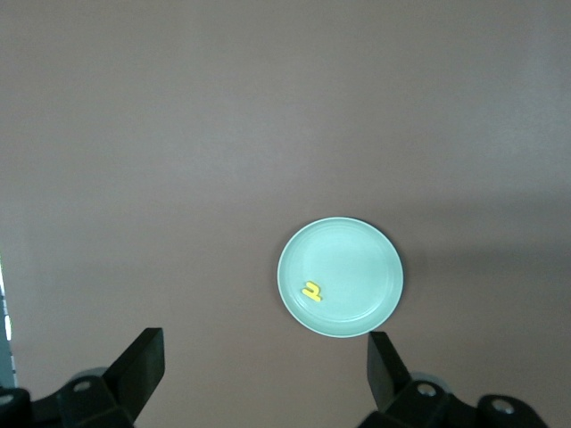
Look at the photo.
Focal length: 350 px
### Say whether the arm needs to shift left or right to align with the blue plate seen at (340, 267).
Right

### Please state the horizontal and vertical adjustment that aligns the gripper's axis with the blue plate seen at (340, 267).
3.8 inches right and 2.2 inches down

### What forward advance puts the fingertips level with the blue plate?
15.9 inches

